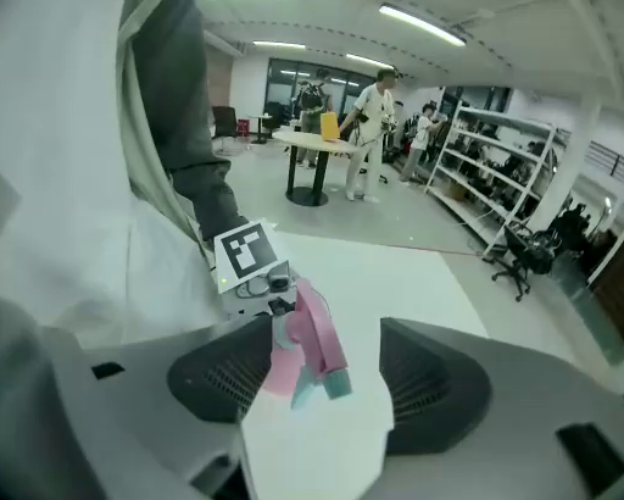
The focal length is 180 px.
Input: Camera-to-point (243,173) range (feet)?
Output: 8.4 ft
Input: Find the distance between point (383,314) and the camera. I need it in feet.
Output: 1.2 ft
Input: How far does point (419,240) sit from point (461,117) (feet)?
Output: 8.6 ft
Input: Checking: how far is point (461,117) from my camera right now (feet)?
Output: 7.2 ft
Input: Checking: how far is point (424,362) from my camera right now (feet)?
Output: 0.2 ft
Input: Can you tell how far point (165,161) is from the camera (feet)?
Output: 0.7 ft
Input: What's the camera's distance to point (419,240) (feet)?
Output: 6.3 ft
